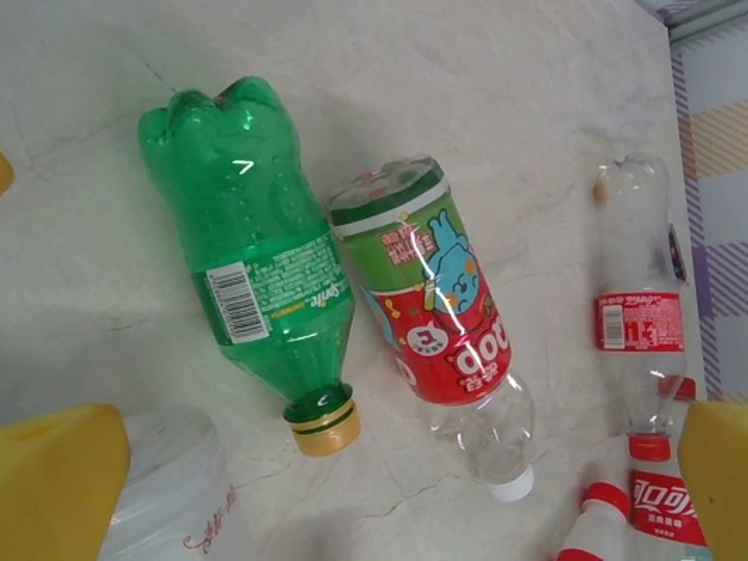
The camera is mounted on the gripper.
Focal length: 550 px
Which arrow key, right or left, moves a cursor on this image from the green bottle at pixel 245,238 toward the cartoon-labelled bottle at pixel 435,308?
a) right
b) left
a)
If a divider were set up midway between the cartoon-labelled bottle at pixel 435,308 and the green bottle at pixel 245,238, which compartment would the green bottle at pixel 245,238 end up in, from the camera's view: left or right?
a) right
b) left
b)
